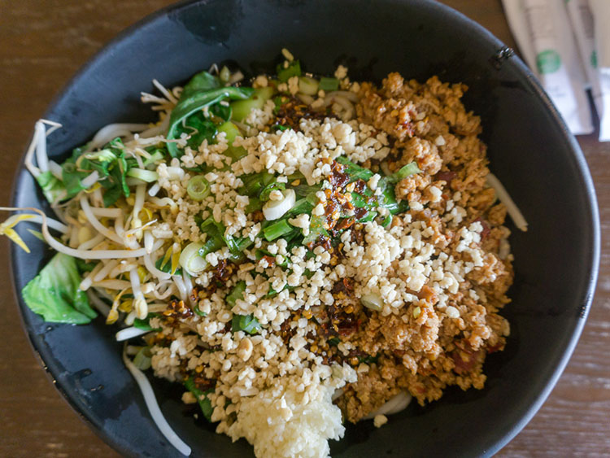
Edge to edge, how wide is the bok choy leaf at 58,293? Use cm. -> 2.4
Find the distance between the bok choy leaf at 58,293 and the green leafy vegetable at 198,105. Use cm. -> 8.7
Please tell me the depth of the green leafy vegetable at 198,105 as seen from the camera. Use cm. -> 19.7
